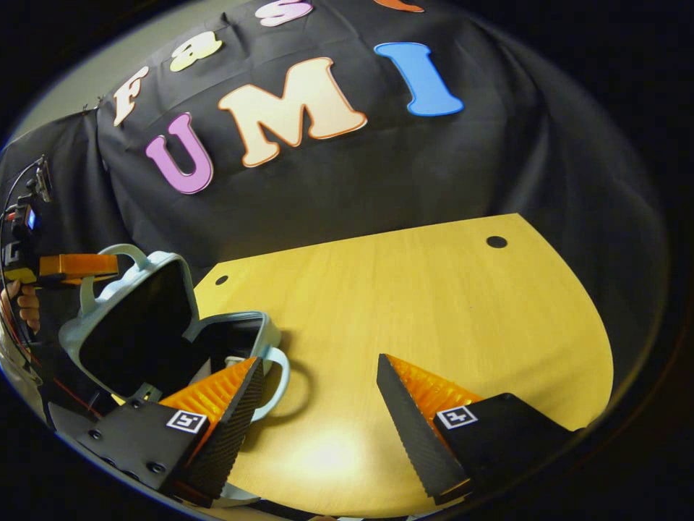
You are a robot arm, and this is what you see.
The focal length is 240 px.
1. Range to the surface at 207,416, in inches? Just the number.
2.5
2. Any idea how far the surface at 244,388 is from the surface at 207,416, in inches? Just the number.
1.2
3. Which has the larger depth value, the surface at 244,388 or the surface at 233,223?
surface at 233,223
4. I need to know which is nearer the camera, the surface at 281,394 or the surface at 316,263.
surface at 281,394
5. So how far away from us is the surface at 311,244 in this picture, in inches? Just the number.
30.2
6. How far from the camera would you say the surface at 185,206 is, in inches? Just the number.
27.4
